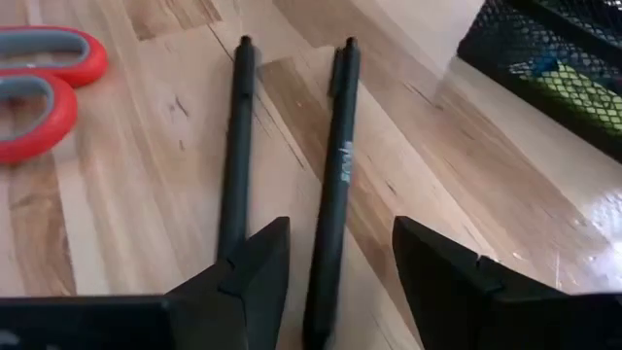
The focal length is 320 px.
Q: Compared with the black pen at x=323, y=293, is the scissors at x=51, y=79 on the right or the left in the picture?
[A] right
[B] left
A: [B] left
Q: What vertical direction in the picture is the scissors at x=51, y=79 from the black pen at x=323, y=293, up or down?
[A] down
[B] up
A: [B] up
